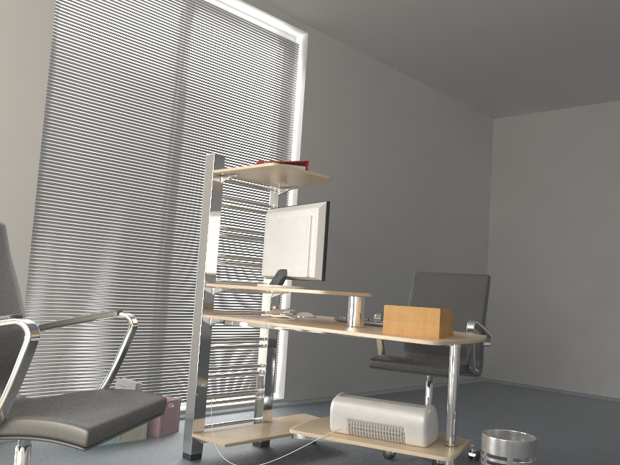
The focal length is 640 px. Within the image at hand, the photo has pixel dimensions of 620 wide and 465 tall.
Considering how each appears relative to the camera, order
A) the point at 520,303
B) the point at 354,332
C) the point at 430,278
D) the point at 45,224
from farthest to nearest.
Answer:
1. the point at 520,303
2. the point at 430,278
3. the point at 45,224
4. the point at 354,332

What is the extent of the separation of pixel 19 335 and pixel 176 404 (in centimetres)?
191

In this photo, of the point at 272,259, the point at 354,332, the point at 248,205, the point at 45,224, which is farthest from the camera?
the point at 248,205

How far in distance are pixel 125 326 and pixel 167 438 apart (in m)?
0.76

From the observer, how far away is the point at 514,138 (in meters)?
7.11

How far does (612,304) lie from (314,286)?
10.3 ft

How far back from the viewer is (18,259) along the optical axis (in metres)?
3.45

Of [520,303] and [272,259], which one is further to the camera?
[520,303]

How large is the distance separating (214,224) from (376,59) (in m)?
3.04

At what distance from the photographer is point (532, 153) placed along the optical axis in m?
6.95

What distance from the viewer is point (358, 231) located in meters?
5.52

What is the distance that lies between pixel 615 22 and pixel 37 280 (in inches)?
170

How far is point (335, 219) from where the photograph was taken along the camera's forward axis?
5.30m

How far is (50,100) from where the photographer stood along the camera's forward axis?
3.67 m

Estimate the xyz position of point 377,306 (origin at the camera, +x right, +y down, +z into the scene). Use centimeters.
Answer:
(60, 67, 569)

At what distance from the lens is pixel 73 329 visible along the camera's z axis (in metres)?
3.73

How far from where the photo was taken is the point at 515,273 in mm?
6932

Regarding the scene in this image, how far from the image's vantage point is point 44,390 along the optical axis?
142 inches

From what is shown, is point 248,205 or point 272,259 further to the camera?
point 248,205

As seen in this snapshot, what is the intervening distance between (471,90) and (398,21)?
70.1 inches

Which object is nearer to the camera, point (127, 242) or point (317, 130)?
point (127, 242)

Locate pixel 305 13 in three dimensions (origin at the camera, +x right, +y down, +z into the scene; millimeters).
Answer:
(-35, -1676, 4880)

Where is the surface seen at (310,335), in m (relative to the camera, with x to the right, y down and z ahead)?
(0.00, 0.82, 5.06)
